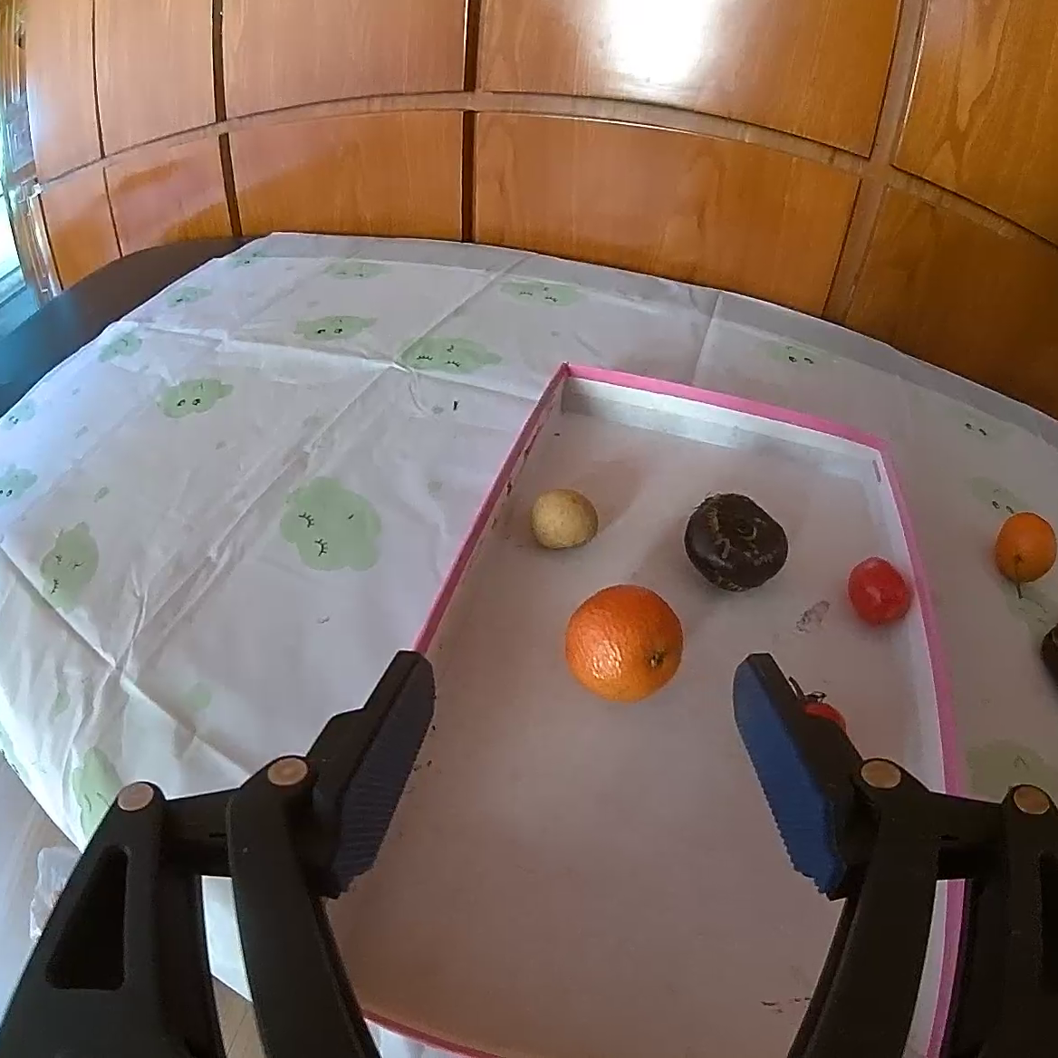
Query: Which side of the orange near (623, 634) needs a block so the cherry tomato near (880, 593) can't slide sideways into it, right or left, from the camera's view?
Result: right
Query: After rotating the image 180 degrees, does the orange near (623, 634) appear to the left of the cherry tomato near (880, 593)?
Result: no
